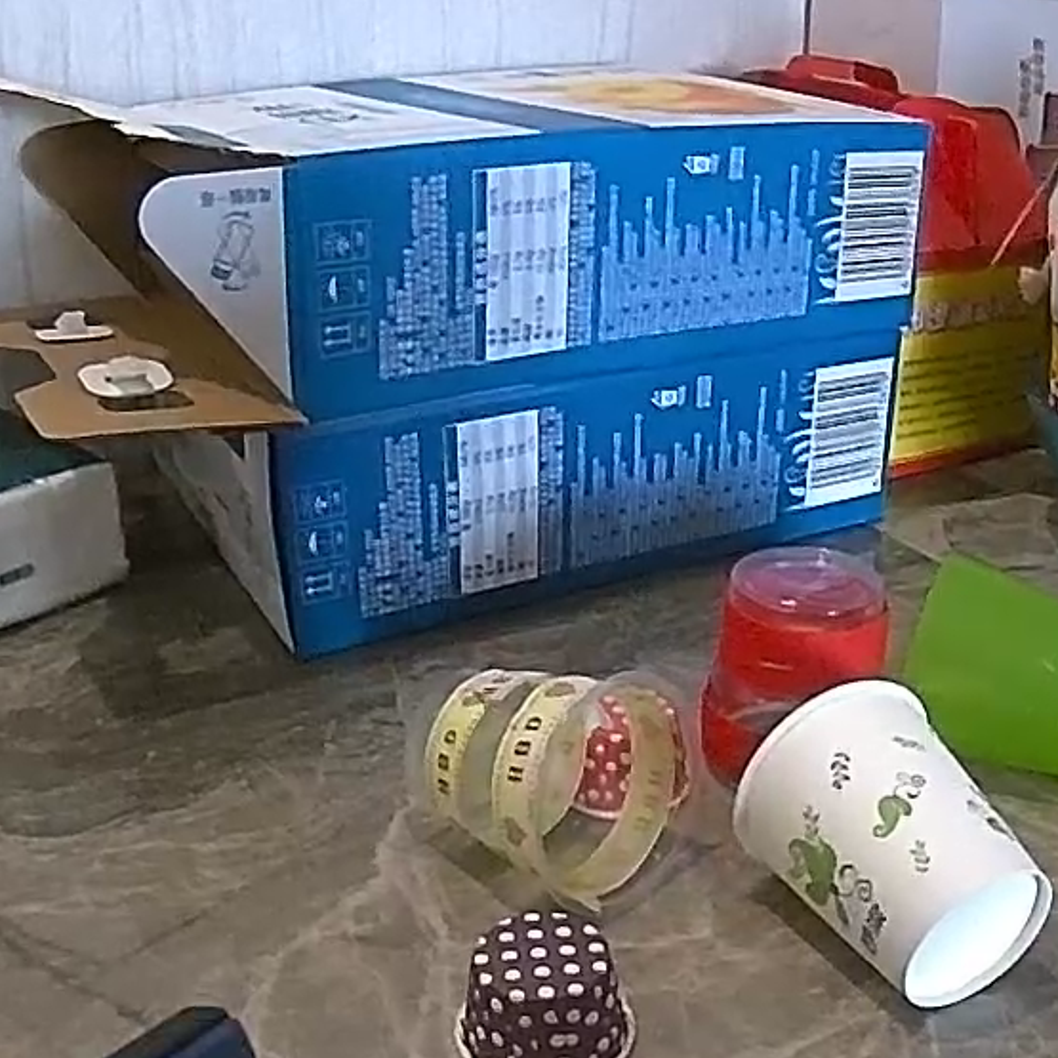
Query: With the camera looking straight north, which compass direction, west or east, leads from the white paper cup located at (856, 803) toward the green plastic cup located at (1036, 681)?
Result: east
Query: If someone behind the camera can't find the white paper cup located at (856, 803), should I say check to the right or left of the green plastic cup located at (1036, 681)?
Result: left
